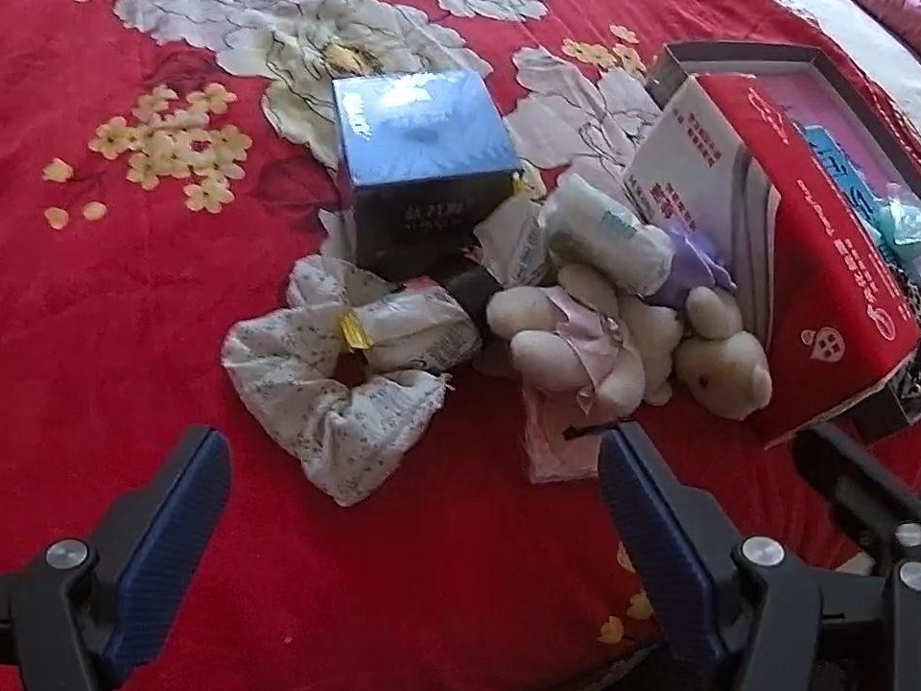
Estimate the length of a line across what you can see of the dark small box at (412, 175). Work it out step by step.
True span ≈ 7.6 cm
Opposite edges: (338, 181), (517, 168)
Span in pixels = √((517 − 338)² + (181 − 168)²) = 179 px
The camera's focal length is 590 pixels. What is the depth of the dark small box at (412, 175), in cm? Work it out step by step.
Distance from the camera = focal length × true span / span in pixels = 590 × 7.6 / 179 = 25.1 cm
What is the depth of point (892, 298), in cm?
21.9
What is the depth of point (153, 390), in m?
0.23
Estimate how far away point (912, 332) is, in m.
0.21
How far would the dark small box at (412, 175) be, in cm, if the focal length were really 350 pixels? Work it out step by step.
Distance from the camera = focal length × true span / span in pixels = 350 × 7.6 / 179 = 14.9 cm
